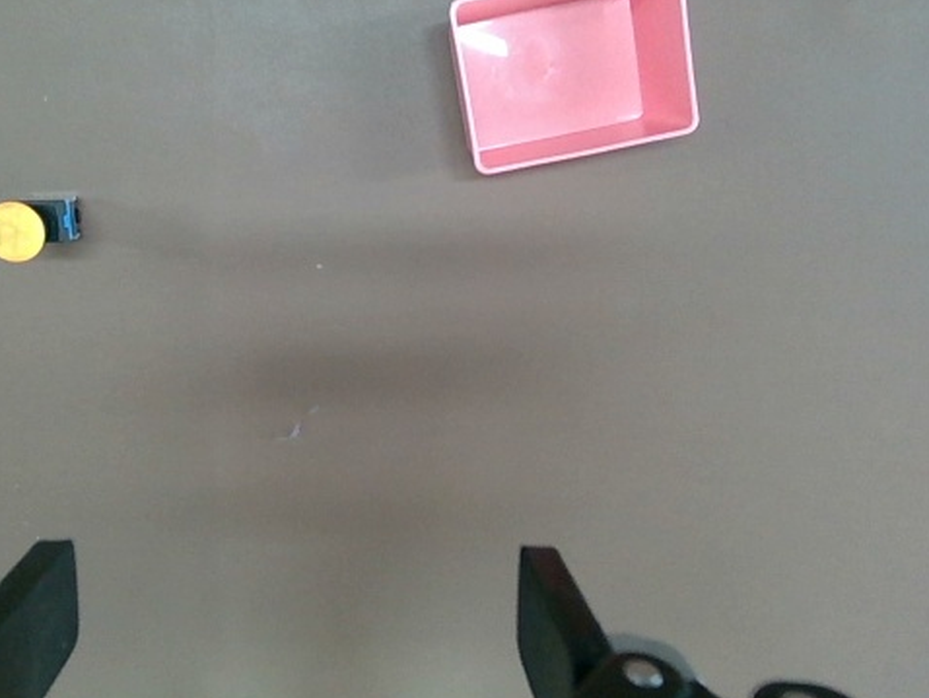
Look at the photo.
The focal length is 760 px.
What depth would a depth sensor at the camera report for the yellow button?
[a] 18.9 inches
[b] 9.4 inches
[a]
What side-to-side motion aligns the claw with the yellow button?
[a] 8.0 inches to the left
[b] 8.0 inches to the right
[a]
